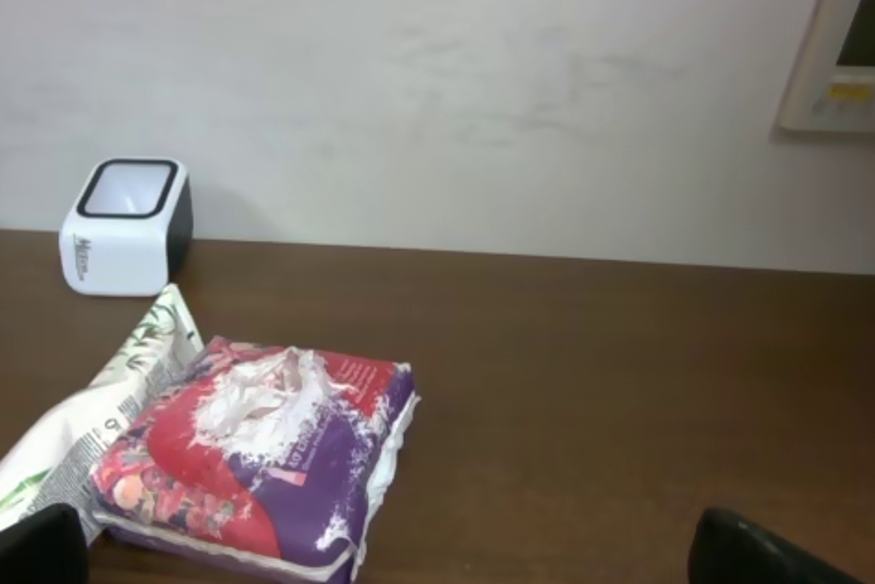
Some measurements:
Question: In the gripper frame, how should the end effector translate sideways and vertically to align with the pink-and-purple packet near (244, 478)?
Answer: Left: 6.0 centimeters / down: 9.9 centimeters

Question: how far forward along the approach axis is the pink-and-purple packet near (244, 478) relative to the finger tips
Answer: Approx. 13.6 centimeters

